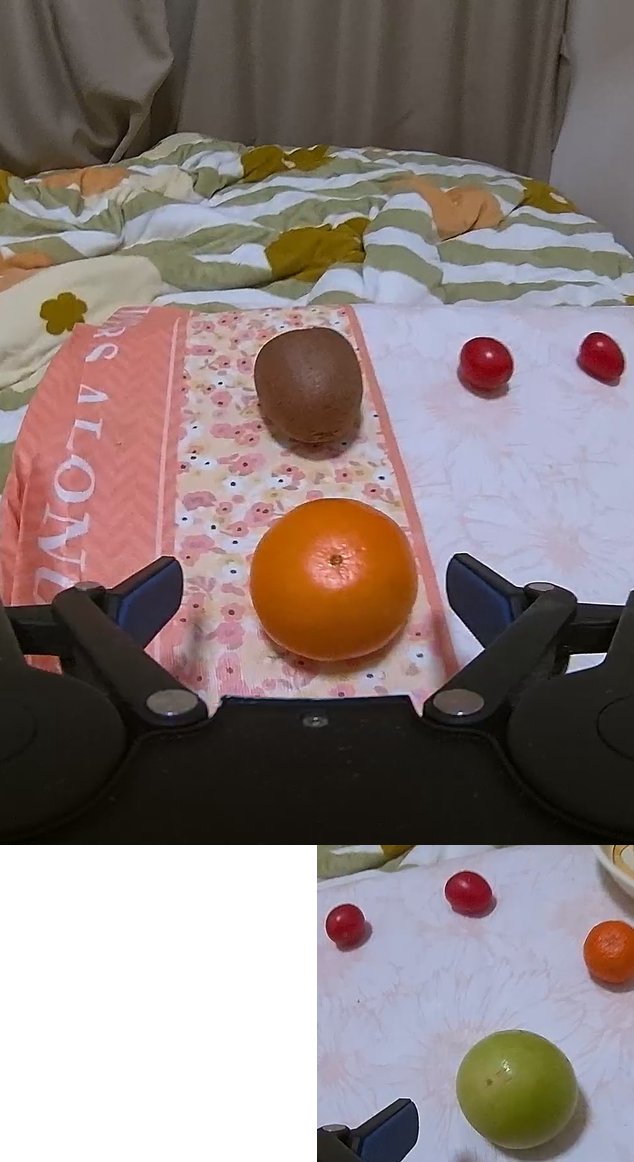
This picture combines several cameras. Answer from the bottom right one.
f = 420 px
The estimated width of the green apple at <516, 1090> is 2.1 in.
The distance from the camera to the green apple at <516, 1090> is 6.4 in.
